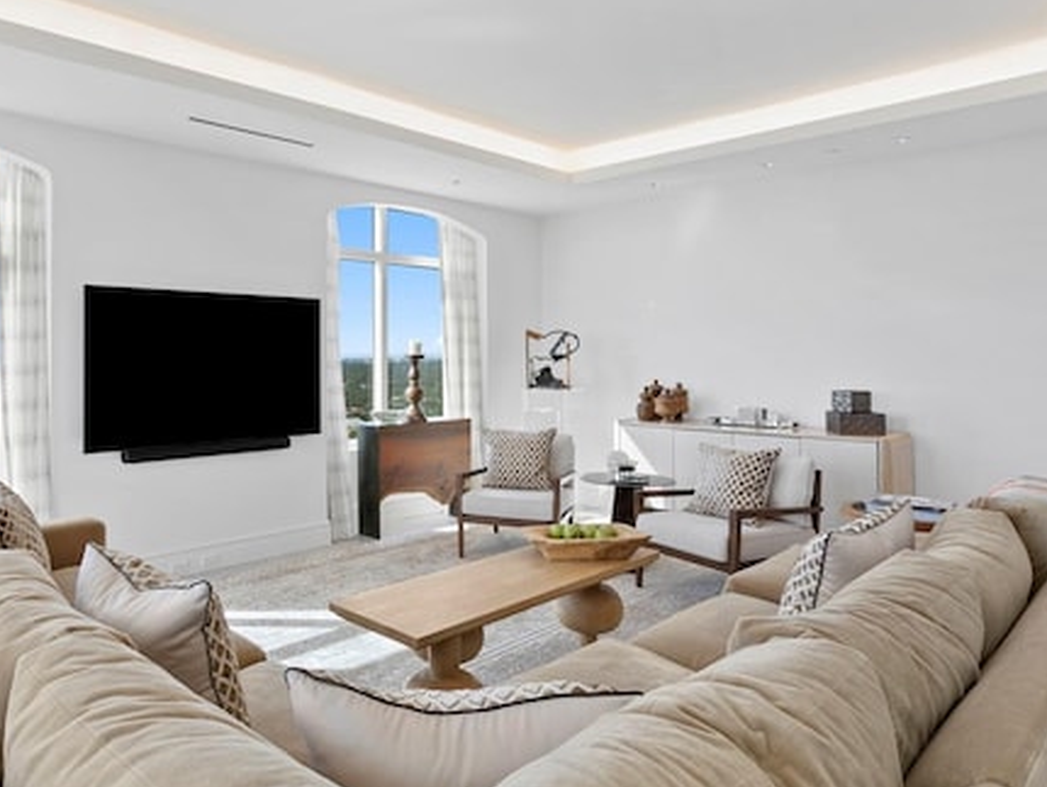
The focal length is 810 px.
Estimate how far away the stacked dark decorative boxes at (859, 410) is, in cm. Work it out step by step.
Endpoints: (825, 416), (886, 416)
Physical size: about 38.9 cm
Size in the image = 886 - 825 = 61 px
Distance = focal length * physical size / size in the image = 810 * 38.9 / 61 = 516.5 cm
